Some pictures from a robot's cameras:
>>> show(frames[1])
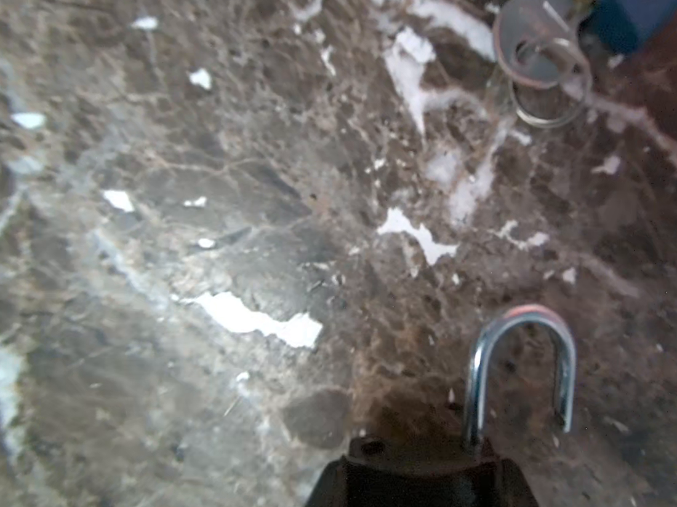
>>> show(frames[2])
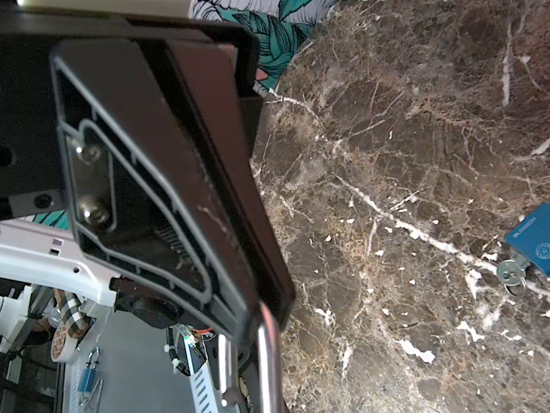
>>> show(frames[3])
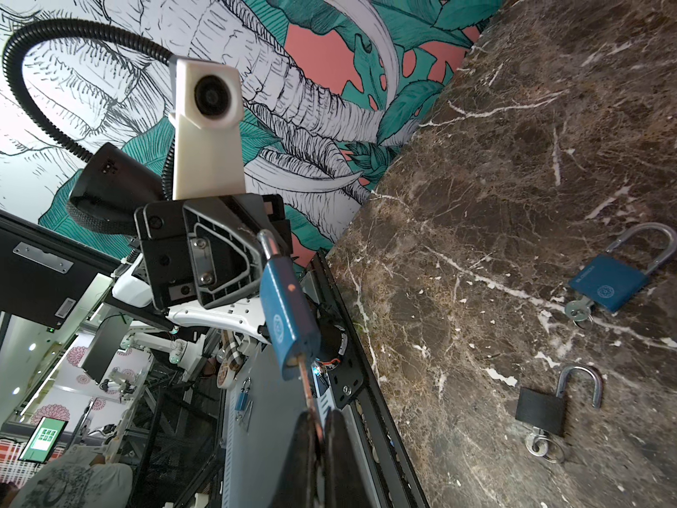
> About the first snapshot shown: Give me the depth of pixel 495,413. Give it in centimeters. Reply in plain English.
10.3 cm from the camera.
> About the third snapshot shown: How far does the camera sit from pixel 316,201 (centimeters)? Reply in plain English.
Roughly 72.4 cm from the viewpoint.
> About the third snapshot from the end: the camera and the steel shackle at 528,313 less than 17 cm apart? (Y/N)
Y
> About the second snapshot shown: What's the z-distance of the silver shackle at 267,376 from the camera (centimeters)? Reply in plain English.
The depth is 7.9 cm.
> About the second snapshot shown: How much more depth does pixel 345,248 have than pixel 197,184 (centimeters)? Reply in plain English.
30.6 cm.
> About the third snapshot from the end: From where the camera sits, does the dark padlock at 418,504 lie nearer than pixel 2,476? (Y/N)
Y
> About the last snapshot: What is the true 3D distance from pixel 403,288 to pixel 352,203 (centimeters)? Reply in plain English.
My estimate is 34.4 cm.
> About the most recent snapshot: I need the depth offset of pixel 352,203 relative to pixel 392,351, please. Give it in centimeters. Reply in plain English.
Pixel 352,203 is farther by 32.9 cm.
